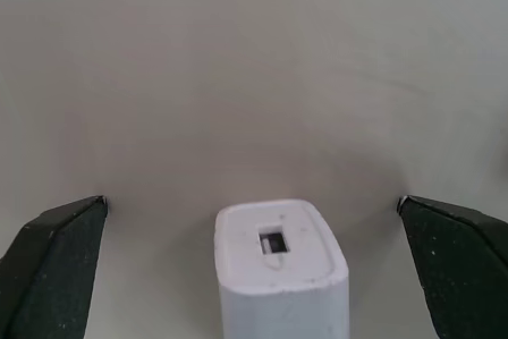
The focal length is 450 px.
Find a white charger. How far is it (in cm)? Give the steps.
Position in the image: (281, 268)
Endpoints: (224, 332), (348, 318)
Size in the image = sqrt((348 - 224)**2 + (332 - 318)**2) = 125 px
Real size ~ 2.3 cm
Depth = focal length * real size / size in the image = 450 * 2.3 / 125 = 8.3 cm
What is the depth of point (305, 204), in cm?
9.7
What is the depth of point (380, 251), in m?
0.11
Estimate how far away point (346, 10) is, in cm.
9.0
